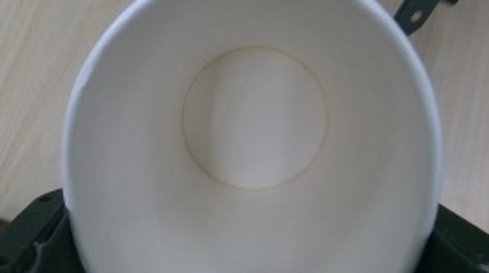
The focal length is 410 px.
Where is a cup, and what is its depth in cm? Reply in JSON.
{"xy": [250, 164], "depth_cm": 14.9}
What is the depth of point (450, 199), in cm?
22.0
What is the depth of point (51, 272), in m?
0.077
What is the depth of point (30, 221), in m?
0.080
